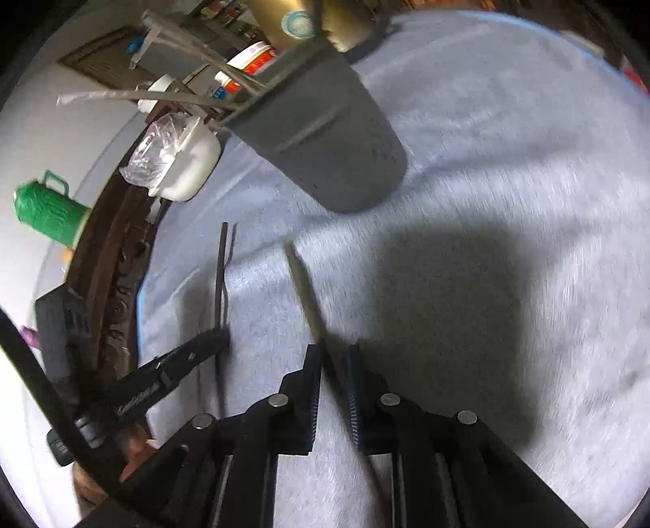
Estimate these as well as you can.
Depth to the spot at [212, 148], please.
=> approximately 37.3 cm
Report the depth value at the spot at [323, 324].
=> approximately 14.2 cm
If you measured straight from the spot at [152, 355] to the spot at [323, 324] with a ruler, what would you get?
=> approximately 32.3 cm
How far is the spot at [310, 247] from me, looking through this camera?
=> approximately 16.6 cm
